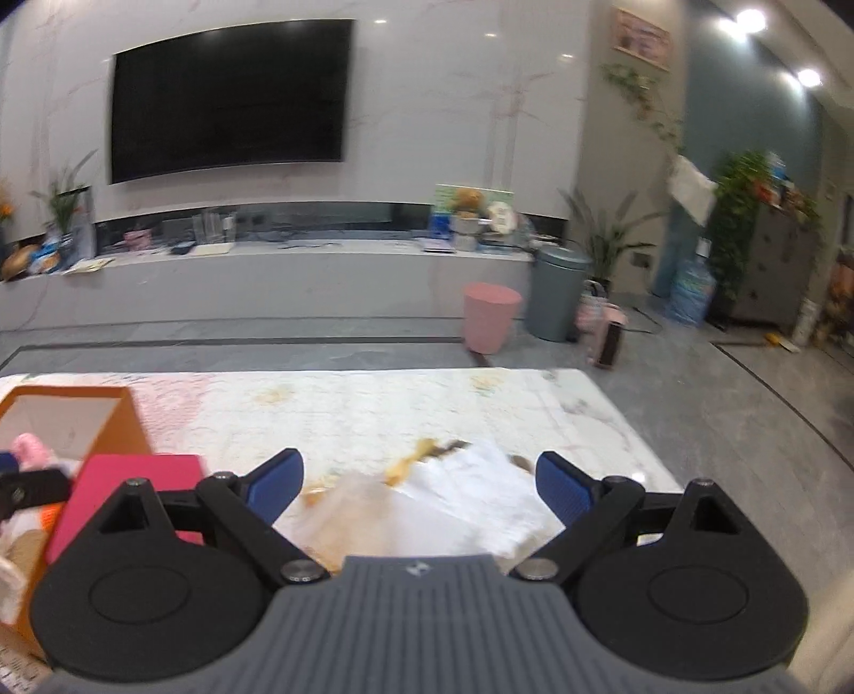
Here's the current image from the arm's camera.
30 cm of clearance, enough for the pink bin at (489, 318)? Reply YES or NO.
YES
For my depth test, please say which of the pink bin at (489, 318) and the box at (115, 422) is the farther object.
pink bin
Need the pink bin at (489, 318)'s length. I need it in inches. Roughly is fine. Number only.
11
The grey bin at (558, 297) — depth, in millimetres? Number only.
1617
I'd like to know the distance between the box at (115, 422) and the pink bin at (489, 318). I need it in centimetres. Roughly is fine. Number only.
130
